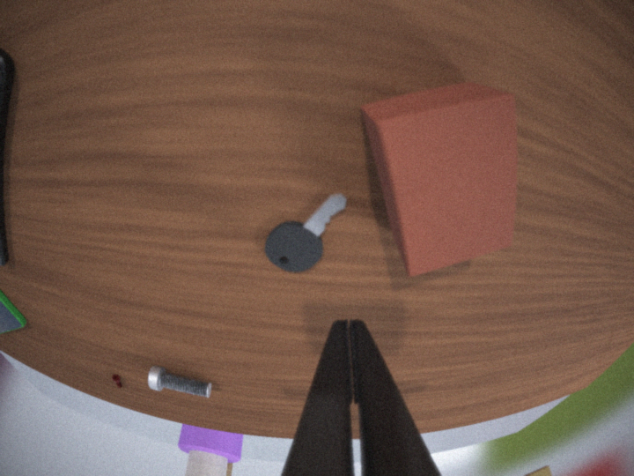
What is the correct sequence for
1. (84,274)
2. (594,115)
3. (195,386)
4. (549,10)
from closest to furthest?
1. (549,10)
2. (594,115)
3. (84,274)
4. (195,386)

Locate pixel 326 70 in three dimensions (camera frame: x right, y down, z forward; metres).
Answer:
(0.003, -0.051, 0.077)

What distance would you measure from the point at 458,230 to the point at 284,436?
305mm

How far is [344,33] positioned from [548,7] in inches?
3.13

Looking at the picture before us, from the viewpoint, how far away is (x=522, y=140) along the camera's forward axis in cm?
8.7

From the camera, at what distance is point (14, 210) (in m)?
0.099

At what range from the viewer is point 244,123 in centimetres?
8.6

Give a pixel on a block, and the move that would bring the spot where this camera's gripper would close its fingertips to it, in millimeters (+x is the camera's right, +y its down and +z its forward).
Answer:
[446, 172], offset (23, -47, -30)

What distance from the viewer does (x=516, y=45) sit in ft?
0.217

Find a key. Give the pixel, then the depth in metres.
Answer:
(301, 238), 0.108 metres

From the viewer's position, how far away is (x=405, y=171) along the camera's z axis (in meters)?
0.068

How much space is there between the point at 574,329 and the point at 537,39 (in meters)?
0.235

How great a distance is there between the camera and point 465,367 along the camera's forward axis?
0.182 m

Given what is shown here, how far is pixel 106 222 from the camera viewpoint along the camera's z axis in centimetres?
10.6

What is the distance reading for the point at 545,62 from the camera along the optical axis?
6.8cm

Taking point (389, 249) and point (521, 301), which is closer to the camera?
point (389, 249)

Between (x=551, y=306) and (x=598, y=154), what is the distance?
109 millimetres

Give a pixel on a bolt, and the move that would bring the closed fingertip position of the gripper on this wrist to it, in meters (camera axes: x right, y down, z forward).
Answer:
[176, 383], offset (-0.111, 0.073, 0.072)

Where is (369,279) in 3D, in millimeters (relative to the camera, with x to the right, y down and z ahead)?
(23, 19, 125)
